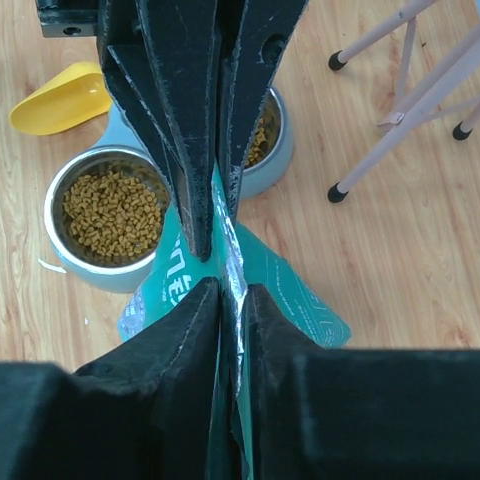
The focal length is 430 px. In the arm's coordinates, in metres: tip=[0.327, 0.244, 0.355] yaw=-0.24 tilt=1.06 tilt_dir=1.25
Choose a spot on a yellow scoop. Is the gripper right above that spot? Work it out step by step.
Yellow scoop: pixel (71, 99)
Going straight down, the gripper lands at: (231, 289)
Offset right in the picture ~ -0.147 m
Offset up in the picture ~ 0.223 m
Picture right, in the arm's axes = (cos(yaw), sin(yaw)) = (cos(-0.24), sin(-0.24)) = (0.971, -0.238)
Picture up, in the arm's axes = (-sin(yaw), cos(yaw)) = (0.238, 0.971)
Move = offset right * picture right + offset up * picture up = -0.147 * (0.971, -0.238) + 0.223 * (0.238, 0.971) = (-0.090, 0.252) m
Goal = tip + move = (0.327, 0.244) + (-0.090, 0.252) = (0.237, 0.496) m
Distance to move = sqrt((-0.090)**2 + 0.252**2) = 0.268 m
Lined up (within 0.02 m)? 0.268 >= 0.02, so no
